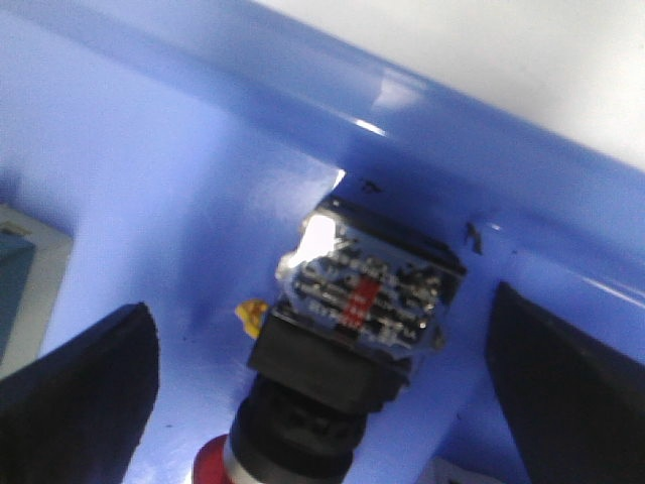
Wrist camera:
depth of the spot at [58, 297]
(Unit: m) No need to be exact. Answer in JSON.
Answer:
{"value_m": 0.14}
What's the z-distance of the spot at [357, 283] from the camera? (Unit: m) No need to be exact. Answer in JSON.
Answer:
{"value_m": 0.10}
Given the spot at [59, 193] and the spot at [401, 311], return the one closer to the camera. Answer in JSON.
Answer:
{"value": "spot at [401, 311]"}
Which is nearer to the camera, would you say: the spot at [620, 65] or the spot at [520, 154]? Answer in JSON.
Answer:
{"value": "spot at [520, 154]"}
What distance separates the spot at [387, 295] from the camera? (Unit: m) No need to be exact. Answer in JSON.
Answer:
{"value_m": 0.10}
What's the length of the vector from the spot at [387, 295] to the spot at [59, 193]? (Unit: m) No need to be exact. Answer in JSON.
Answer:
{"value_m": 0.10}
